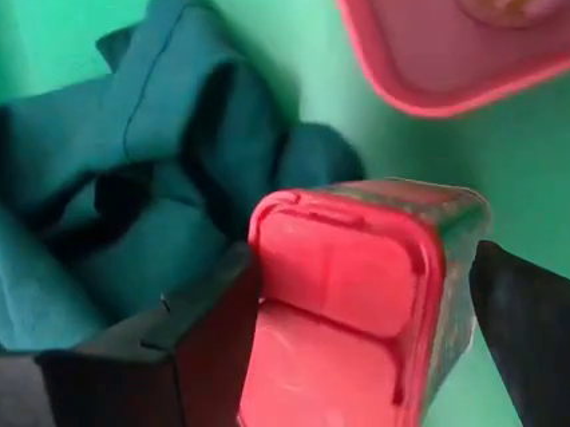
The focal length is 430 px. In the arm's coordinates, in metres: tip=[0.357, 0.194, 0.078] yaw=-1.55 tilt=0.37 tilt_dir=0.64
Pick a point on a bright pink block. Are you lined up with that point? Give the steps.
Bright pink block: at (340, 300)
Going straight down, the gripper lands at: (363, 265)
Offset right in the picture ≈ -0.002 m
Offset up in the picture ≈ -0.003 m
Picture right, in the arm's axes = (cos(yaw), sin(yaw)) = (cos(-1.55), sin(-1.55)) = (0.021, -1.000)
Picture up, in the arm's axes = (-sin(yaw), cos(yaw)) = (1.000, 0.021)
Move = offset right × picture right + offset up × picture up = -0.002 × (0.021, -1.000) + (-0.003) × (1.000, 0.021) = (-0.003, 0.002) m
New position = tip + move = (0.357, 0.194) + (-0.003, 0.002) = (0.354, 0.196) m
Length of the move = √((-0.003)² + 0.002²) = 0.004 m
Lined up (within 0.02 m)? 0.004 < 0.02, so yes
